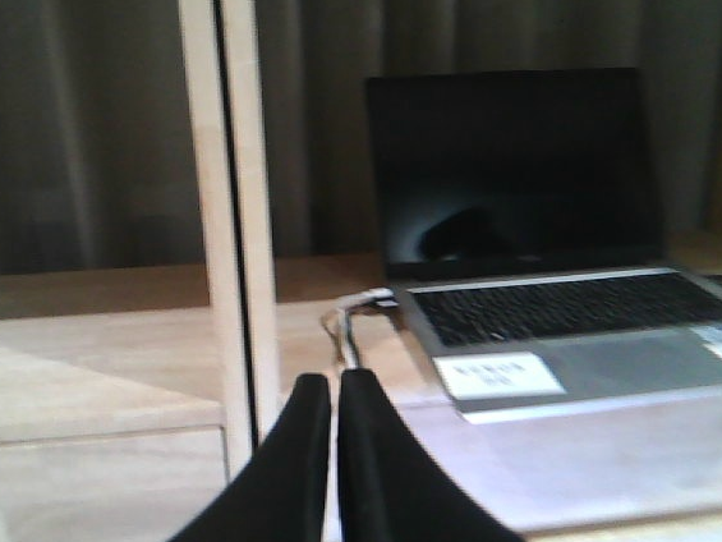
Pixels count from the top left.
(1) Range to the spot at x=252, y=352?
Solution: 45.5 centimeters
(2) Find the real distance, not the image one, between the spot at x=513, y=91 and the spot at x=86, y=294.
Solution: 49.6 centimeters
(3) What's the camera depth reading for the spot at x=421, y=340?
Solution: 51.9 centimeters
(4) Does the spot at x=534, y=79 appear deeper in the image than the spot at x=202, y=418? True or false?
Solution: true
(5) The spot at x=513, y=91: less than 130 centimeters from camera? True or false?
Solution: true
(6) Compute the norm of the vector from the spot at x=421, y=340 to the spot at x=252, y=352.
Solution: 14.3 centimeters
(7) I'd like the distance from the camera to the spot at x=711, y=531.
Solution: 58.9 centimeters
(8) How much distance separates the camera from the spot at x=86, y=294?
Solution: 65.3 centimeters
